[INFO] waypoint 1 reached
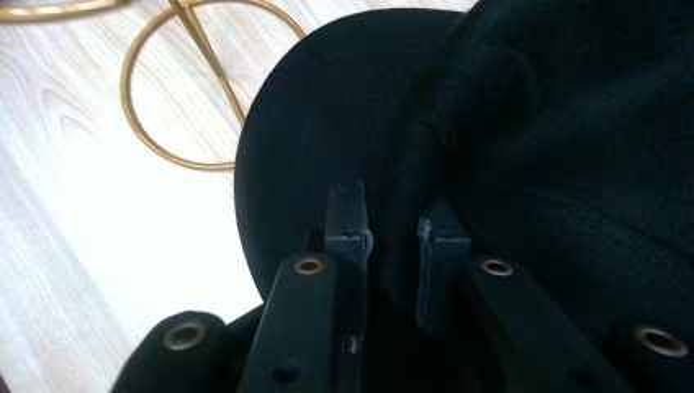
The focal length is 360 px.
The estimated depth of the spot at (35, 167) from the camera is 275 millimeters.
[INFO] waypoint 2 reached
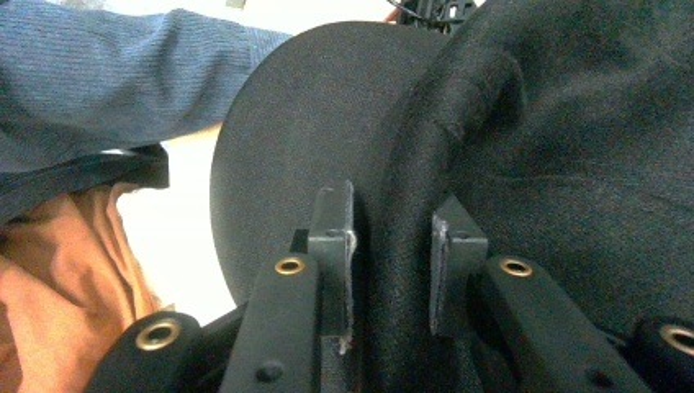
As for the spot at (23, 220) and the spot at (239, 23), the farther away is the spot at (23, 220).
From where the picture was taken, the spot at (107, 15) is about 259 millimeters away.
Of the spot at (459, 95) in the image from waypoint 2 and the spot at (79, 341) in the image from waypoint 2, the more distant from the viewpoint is the spot at (79, 341) in the image from waypoint 2.
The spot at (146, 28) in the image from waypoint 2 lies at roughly 268 millimeters from the camera.
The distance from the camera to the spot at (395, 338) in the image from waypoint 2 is 85 millimeters.
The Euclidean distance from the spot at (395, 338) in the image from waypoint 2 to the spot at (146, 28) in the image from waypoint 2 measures 295 millimeters.
